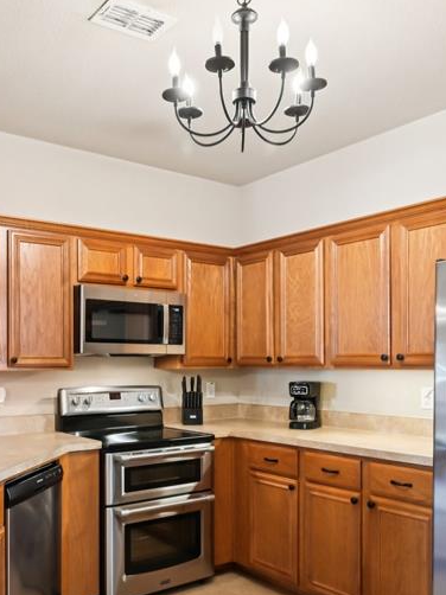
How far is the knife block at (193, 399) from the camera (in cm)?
404.5
